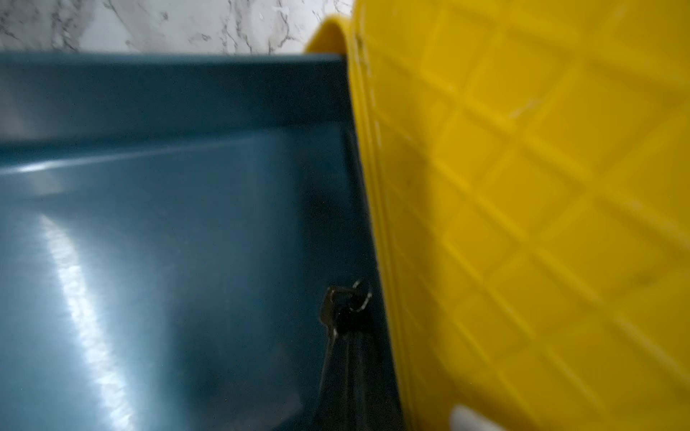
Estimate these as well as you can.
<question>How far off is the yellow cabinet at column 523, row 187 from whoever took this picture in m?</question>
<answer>The depth is 0.048 meters.</answer>
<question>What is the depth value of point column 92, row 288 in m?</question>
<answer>0.098 meters, roughly.</answer>
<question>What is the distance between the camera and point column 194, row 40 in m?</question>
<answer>Maybe 0.162 meters.</answer>
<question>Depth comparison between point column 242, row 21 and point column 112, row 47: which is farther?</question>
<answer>Point column 242, row 21 is further.</answer>
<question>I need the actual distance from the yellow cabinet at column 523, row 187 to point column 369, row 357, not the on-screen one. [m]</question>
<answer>Best guess: 0.063 meters.</answer>
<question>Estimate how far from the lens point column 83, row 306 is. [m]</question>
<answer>It's 0.097 meters away.</answer>
